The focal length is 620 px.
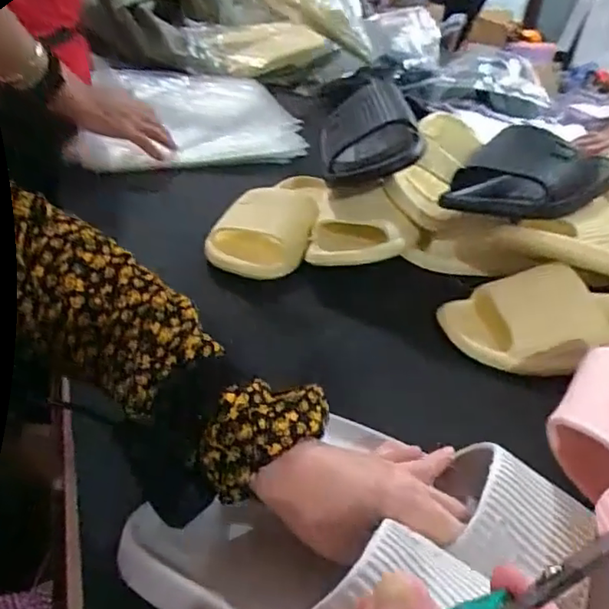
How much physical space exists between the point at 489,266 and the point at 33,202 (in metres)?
0.480

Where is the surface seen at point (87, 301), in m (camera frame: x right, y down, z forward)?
(-0.125, -0.002, 0.355)

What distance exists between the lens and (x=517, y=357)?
1.812ft

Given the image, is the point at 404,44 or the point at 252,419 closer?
the point at 252,419

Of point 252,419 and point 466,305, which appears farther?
point 466,305

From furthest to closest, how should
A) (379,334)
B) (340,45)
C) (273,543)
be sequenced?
1. (340,45)
2. (379,334)
3. (273,543)

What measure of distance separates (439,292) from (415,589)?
485 millimetres

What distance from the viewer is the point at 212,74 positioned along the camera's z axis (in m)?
1.220

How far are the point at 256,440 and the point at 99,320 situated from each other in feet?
0.378

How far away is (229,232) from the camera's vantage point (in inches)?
26.61

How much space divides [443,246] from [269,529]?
41.1 centimetres

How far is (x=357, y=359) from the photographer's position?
589mm

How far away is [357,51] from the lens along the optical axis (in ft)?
3.930

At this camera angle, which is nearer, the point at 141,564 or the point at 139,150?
the point at 141,564

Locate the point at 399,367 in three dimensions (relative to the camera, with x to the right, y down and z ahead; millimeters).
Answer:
(89, 59, 575)

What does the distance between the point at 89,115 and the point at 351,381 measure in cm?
52.1

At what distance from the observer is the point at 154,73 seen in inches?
46.56

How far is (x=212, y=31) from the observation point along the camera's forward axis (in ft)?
4.389

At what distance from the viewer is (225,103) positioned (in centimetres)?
110.7

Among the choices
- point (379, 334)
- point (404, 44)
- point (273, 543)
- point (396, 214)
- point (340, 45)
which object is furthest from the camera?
point (404, 44)

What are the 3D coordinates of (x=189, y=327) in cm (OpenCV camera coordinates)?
(-6.7, 1.3, 36.1)

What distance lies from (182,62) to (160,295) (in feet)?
3.386

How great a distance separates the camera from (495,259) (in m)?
0.674
